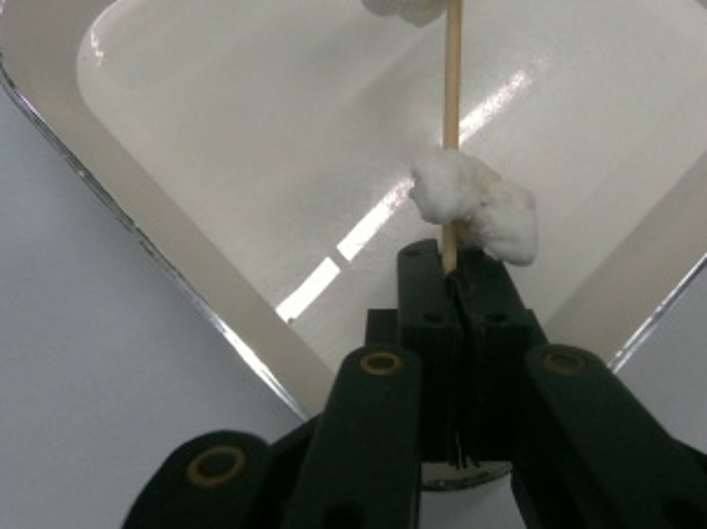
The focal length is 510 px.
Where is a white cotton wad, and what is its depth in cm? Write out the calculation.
Location: (462, 193)
Opposite edges: (413, 169), (535, 234)
Span in the image = √((535 - 413)² + (234 - 169)²) = 138 px
Real span ≈ 2.4 cm
Distance = focal length × real span / span in the image = 510 × 2.4 / 138 = 8.9 cm
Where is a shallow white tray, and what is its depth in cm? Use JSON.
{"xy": [235, 99], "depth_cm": 12.3}
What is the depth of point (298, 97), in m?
0.124
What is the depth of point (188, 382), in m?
0.111
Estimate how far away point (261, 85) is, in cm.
12.4
